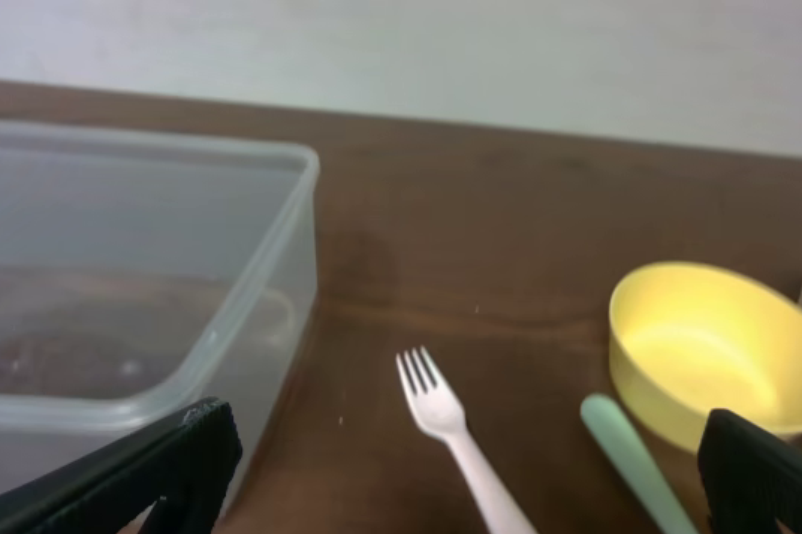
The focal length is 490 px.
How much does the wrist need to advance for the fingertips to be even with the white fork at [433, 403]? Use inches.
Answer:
5.4
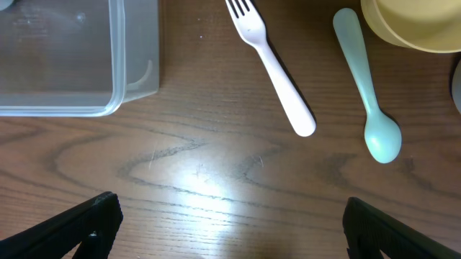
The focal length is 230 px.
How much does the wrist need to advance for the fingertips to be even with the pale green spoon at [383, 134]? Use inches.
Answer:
5.4
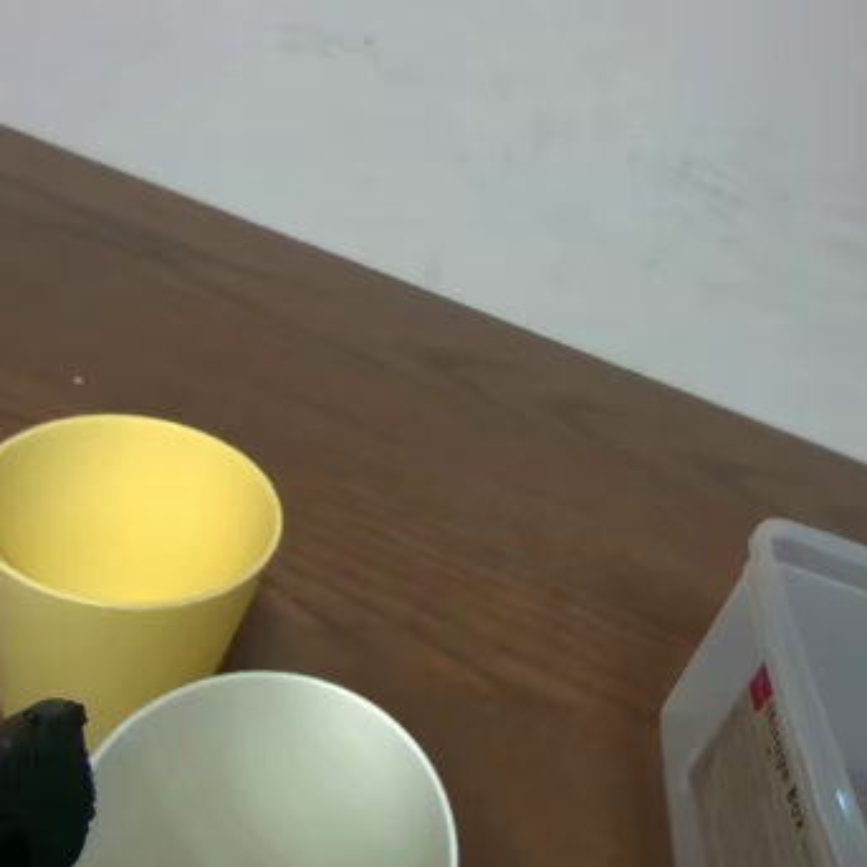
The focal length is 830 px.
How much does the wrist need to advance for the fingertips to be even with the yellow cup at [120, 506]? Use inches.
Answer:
6.0
